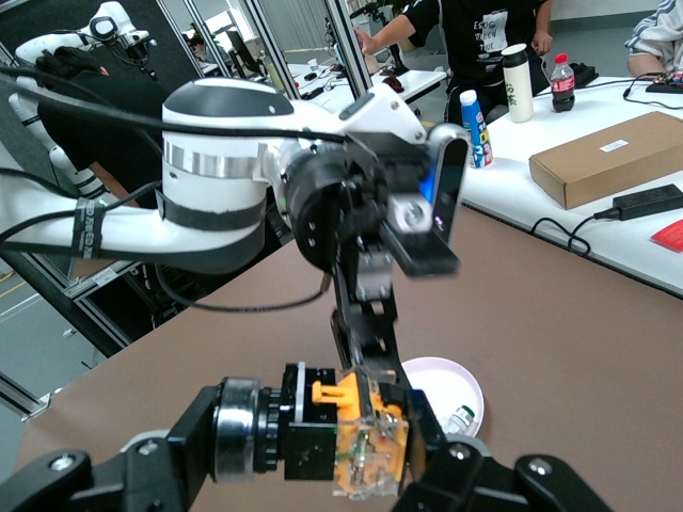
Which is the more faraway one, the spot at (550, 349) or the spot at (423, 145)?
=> spot at (550, 349)
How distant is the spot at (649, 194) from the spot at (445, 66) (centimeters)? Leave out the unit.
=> 164.3
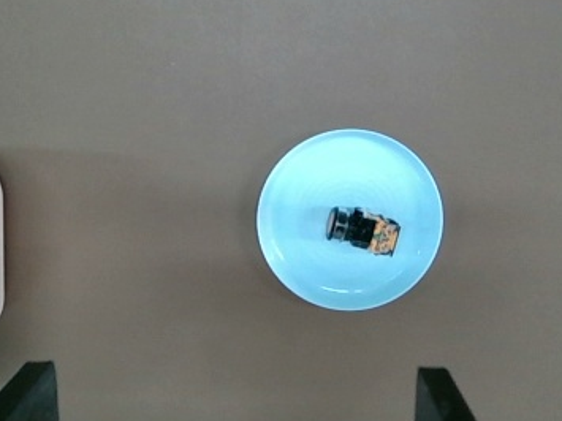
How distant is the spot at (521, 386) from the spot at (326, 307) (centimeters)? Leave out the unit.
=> 22.7
